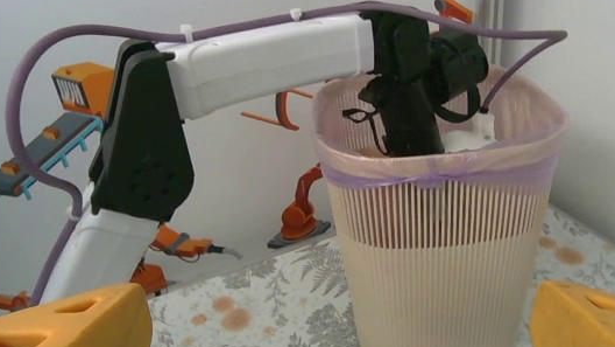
> Please estimate the fingertips' distance from the bin seen at (441, 256). [mm]
About 366 mm.
